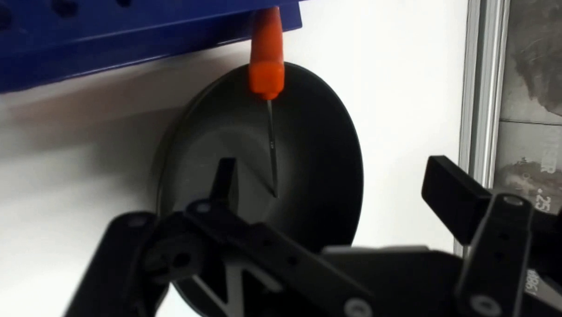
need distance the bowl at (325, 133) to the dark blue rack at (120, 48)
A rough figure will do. approx. 144 millimetres
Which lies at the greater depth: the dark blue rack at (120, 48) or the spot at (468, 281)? the dark blue rack at (120, 48)
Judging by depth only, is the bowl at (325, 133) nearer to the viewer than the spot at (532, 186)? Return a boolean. true
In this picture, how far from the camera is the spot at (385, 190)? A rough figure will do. approx. 375 millimetres
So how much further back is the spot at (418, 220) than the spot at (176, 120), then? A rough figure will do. approx. 200 millimetres
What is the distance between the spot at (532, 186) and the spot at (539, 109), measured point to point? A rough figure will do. approx. 107 millimetres
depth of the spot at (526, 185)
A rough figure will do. approx. 480 millimetres
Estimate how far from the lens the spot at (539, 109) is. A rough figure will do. approx. 451 millimetres
